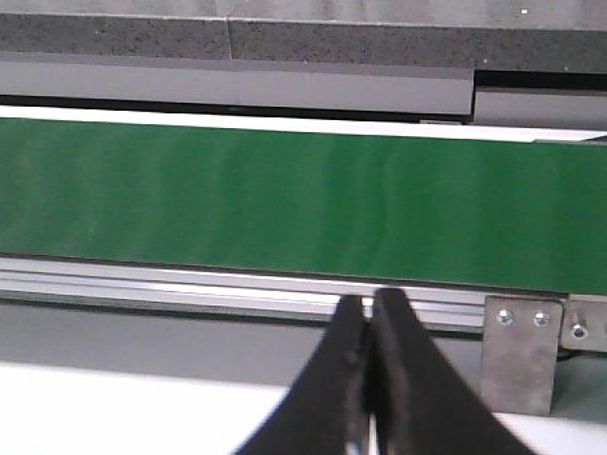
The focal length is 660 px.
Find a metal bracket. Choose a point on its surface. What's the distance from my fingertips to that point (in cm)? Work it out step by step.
Where the fingertips would meet: pixel (382, 342), depth ≈ 11.7 cm
Metal bracket: pixel (522, 323), depth ≈ 29.6 cm
Ahead = object depth − fingertip depth = 29.6 − 11.7 = 17.9 cm
Right of the fingertips ≈ 6.7 cm
Down from the fingertips ≈ 4.1 cm
Total distance = √(ahead² + right² + down²) = √(17.9² + 6.7² + 4.1²) = 19.5 cm
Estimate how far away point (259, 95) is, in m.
0.633
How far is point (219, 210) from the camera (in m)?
0.356
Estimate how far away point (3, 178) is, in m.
0.388
